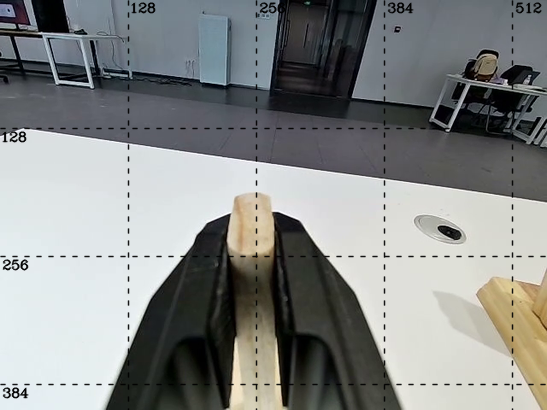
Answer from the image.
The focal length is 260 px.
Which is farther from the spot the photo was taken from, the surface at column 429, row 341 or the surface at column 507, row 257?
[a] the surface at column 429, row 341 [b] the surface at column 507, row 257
b

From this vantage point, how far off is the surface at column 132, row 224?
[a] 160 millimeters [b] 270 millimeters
b

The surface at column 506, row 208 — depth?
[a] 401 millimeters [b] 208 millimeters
a

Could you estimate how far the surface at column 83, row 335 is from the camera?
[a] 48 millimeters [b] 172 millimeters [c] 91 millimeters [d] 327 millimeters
b

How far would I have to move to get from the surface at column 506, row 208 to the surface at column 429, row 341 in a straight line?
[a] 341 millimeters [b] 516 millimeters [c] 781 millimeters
a

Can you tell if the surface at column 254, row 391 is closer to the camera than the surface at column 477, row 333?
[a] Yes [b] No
a

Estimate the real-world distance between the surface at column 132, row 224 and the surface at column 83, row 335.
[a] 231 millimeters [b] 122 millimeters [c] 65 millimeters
b

